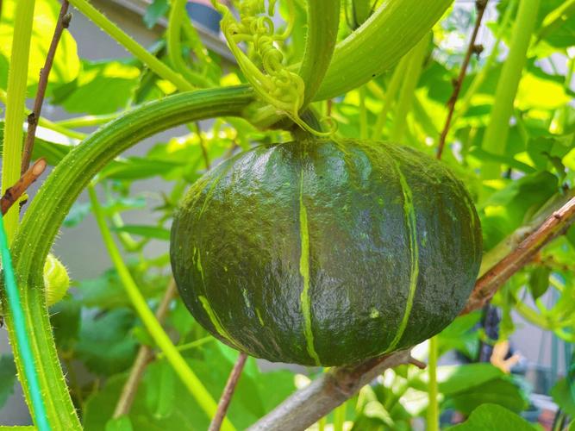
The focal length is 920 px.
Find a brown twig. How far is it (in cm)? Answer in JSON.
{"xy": [141, 359], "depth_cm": 75.9}
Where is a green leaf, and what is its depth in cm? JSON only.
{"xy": [460, 377], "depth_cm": 76.2}
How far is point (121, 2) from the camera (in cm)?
99.5
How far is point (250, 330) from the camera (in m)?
0.480
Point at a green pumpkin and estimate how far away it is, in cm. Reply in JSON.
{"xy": [326, 249], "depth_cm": 46.5}
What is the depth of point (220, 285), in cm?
47.9
